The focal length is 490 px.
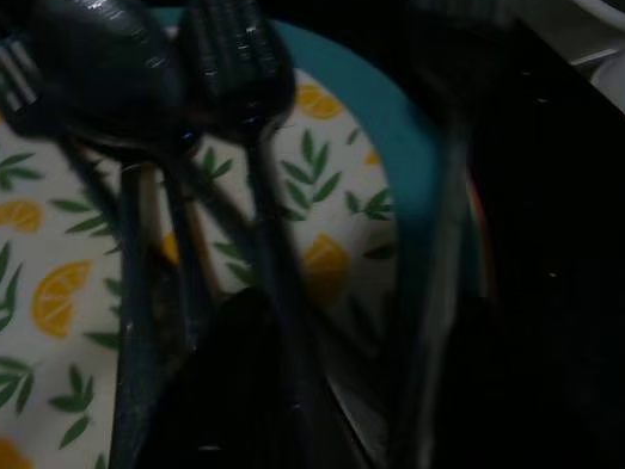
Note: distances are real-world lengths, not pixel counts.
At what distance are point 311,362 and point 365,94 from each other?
3.51 inches

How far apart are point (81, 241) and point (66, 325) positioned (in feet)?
0.083

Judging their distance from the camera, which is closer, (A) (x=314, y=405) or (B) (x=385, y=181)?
(A) (x=314, y=405)

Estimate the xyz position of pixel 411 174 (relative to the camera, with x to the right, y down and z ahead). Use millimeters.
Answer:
(28, -17, 139)

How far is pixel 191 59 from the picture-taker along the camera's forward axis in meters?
0.149

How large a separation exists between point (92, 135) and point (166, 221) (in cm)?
3.8

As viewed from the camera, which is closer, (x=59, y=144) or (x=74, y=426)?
(x=74, y=426)

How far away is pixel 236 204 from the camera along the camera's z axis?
0.138 m

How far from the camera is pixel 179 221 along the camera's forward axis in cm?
13.3

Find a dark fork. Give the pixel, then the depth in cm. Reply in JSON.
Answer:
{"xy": [236, 62], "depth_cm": 14.6}

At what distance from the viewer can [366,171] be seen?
0.141 metres

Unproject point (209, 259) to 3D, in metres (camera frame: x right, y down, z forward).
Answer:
(-0.028, 0.007, 0.131)

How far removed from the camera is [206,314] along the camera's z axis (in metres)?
0.119

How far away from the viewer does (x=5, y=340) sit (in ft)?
0.403

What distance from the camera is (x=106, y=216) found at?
14.1cm

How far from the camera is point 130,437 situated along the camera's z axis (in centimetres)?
10.4

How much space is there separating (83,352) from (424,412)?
0.086 m

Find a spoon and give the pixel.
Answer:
[110,62]
